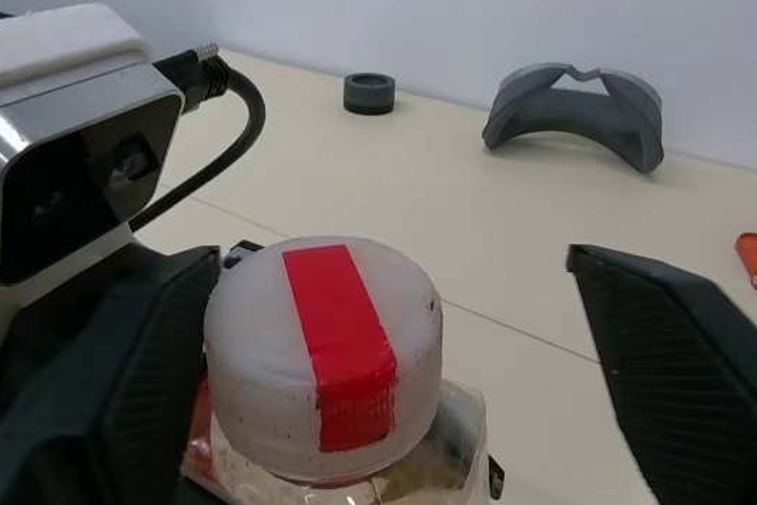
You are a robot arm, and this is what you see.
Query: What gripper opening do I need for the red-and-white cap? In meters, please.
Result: approx. 0.038 m
